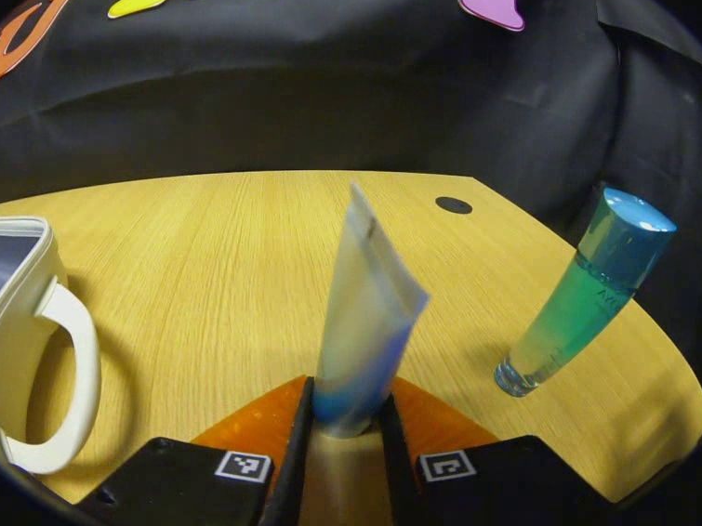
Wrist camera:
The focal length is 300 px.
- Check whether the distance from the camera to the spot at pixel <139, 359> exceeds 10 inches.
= No
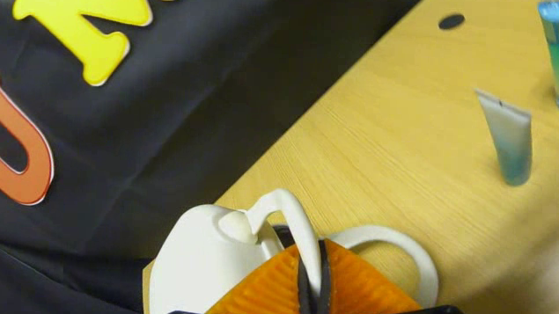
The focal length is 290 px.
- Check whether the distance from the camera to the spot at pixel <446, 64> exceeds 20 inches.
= No
